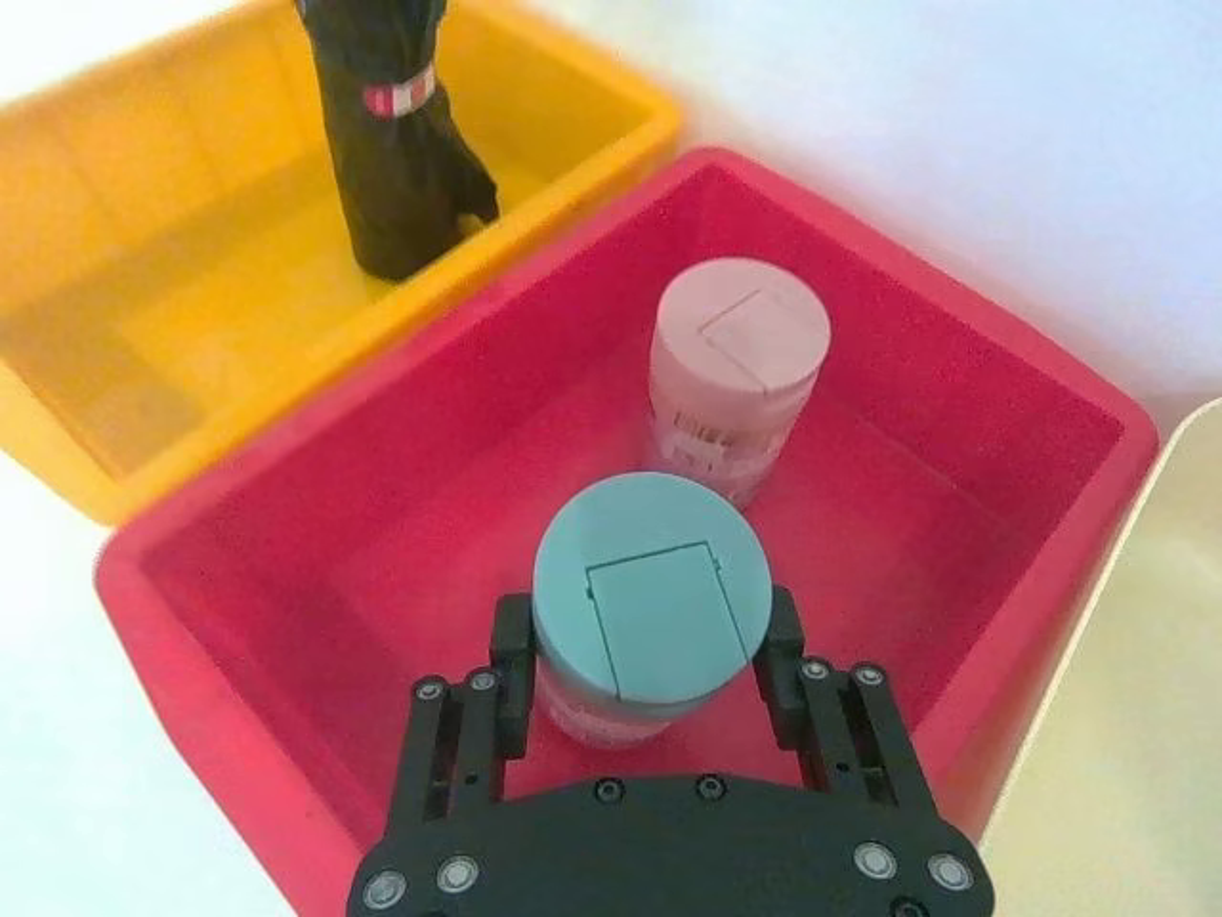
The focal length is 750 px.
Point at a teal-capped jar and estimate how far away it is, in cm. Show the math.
Location: (650, 602)
Edge pixels: (619, 705), (684, 478)
Size in the image = √((684 − 619)² + (705 − 478)²) = 236 px
Actual size ≈ 4.8 cm
Distance = focal length × actual size / size in the image = 750 × 4.8 / 236 = 15.3 cm
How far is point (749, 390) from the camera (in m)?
0.197
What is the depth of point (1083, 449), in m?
0.229
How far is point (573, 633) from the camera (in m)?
0.147
